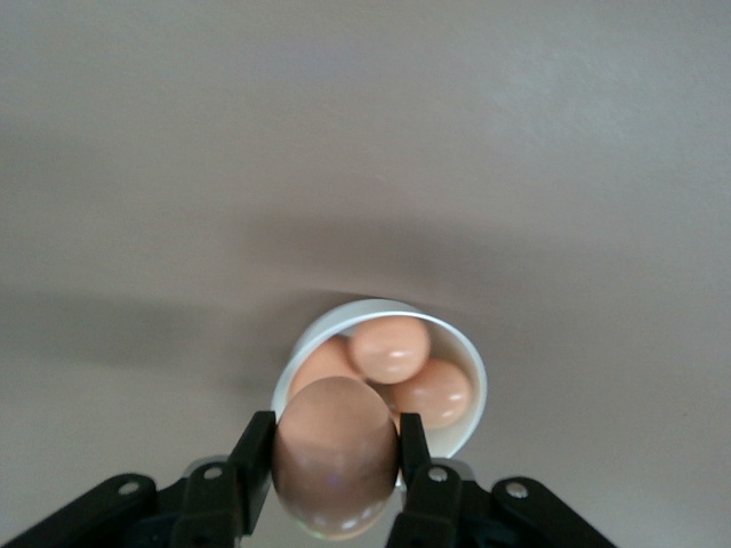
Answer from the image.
For a 0.07 m opening, is the brown egg at 390,347 narrow enough? Yes or no?
Answer: yes
camera to the brown egg at 390,347 distance pls
[metres]
Answer: 0.236
Can you measure the white bowl at 450,345 to the brown egg at 390,347, in metres?
Answer: 0.045
